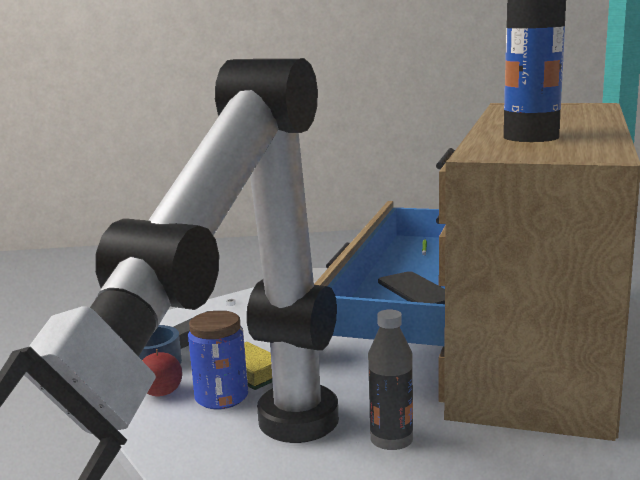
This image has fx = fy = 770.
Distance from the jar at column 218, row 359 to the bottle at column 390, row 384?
0.26 m
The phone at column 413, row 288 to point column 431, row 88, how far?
3.02 m
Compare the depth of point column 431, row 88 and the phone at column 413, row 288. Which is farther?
point column 431, row 88
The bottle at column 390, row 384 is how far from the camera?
0.96 m
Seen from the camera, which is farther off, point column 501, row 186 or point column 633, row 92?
point column 633, row 92
